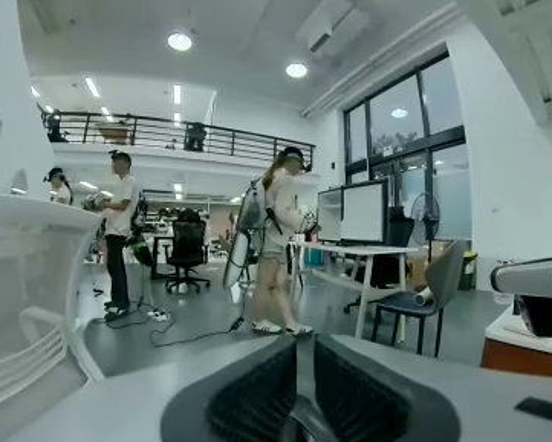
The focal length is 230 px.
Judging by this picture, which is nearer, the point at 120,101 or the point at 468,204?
the point at 468,204

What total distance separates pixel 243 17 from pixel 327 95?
9.497 ft

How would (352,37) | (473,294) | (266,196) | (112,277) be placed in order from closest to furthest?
(266,196) < (112,277) < (473,294) < (352,37)

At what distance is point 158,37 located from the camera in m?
4.14

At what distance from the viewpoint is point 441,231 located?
3611 mm

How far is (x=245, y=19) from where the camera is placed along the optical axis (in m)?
3.93

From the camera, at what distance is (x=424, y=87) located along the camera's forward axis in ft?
12.65

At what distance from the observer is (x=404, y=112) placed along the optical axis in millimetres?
4362

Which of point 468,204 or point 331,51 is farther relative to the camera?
point 331,51

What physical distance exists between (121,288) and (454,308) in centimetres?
361.1

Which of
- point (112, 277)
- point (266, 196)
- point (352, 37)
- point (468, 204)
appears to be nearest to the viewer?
point (266, 196)

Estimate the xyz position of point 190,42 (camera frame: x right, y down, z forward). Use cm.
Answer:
(-201.2, -399.5, 437.1)

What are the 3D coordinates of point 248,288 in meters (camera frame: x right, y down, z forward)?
(-0.403, 0.964, 3.259)

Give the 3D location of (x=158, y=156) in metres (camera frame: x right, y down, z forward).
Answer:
(-2.834, -1.525, 5.227)

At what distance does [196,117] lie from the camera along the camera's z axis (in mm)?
5773

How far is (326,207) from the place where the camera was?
203.6 centimetres

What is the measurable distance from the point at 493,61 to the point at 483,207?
2442 mm

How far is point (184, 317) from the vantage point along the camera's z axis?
84.54 inches

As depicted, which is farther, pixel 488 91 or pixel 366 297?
pixel 488 91

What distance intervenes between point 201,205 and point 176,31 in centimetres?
410.0

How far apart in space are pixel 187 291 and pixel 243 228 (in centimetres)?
186.5

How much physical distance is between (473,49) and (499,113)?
1.32 m

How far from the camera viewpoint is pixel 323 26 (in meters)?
3.81
